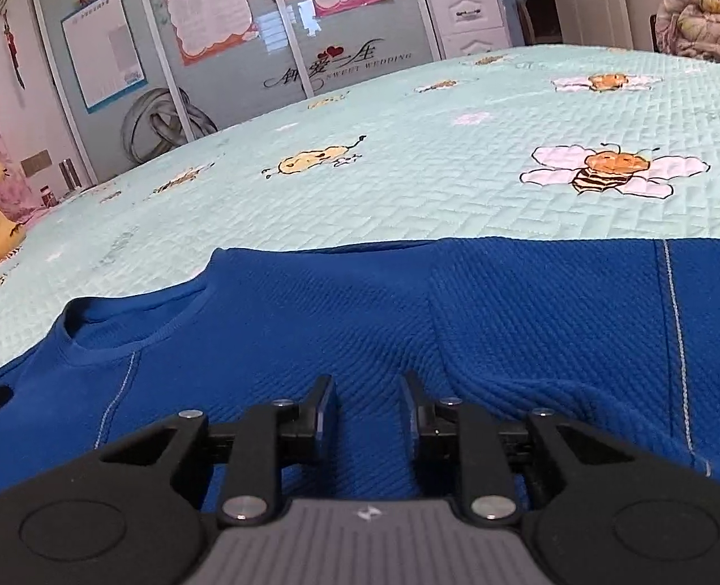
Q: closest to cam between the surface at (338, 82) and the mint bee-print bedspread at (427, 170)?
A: The mint bee-print bedspread at (427, 170).
